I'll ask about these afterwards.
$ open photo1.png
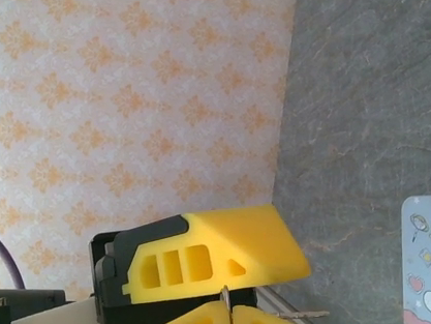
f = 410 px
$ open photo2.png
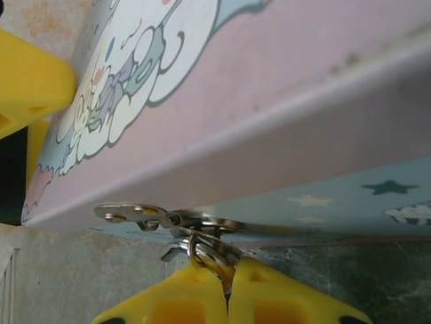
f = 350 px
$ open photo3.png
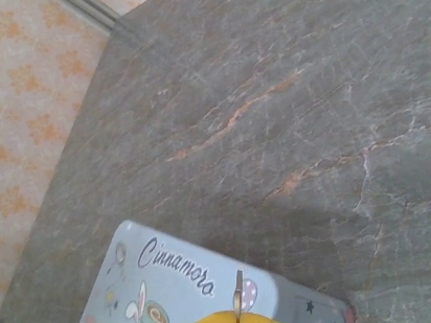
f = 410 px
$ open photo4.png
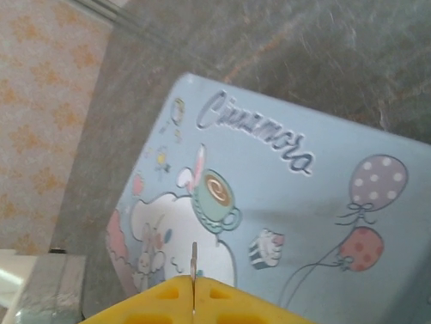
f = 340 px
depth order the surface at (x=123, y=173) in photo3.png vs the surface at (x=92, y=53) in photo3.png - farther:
The surface at (x=92, y=53) in photo3.png.
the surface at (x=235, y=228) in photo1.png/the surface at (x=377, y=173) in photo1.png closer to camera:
The surface at (x=235, y=228) in photo1.png.
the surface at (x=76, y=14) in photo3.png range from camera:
32.6 in.
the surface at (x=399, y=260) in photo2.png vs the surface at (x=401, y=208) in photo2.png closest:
The surface at (x=401, y=208) in photo2.png.
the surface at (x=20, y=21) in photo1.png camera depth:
25.9 in.
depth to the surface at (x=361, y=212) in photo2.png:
2.6 in.
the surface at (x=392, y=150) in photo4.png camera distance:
3.9 in.
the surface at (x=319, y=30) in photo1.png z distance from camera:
26.3 in.
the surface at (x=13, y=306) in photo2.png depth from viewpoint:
19.4 in.
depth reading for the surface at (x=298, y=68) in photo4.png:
9.7 in.
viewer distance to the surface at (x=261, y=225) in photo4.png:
4.9 in.
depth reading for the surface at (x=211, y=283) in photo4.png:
3.4 in.
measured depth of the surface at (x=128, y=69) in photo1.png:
28.3 in.
